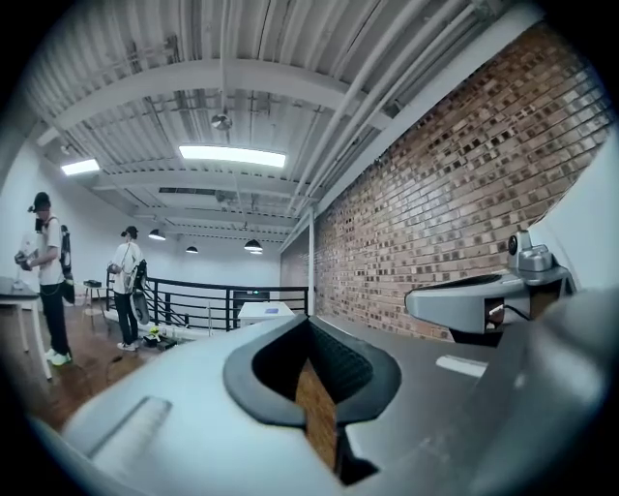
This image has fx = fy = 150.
[request] Tell me if pixel (x=204, y=264) is beyond 10 meters from the camera. Answer yes or no.
[reply] no
[request] From the camera, how far is pixel (x=209, y=267)? Report lengths in m.
[reply] About 5.09 meters.
[request] In three-dimensional space, how far apart are pixel (x=376, y=240) and pixel (x=258, y=140)? Report lengths in m.
[reply] About 1.98 meters.
[request] Is it pixel (x=220, y=211) or pixel (x=376, y=240) that's closer to the camera?
[reply] Pixel (x=376, y=240) sits closer.
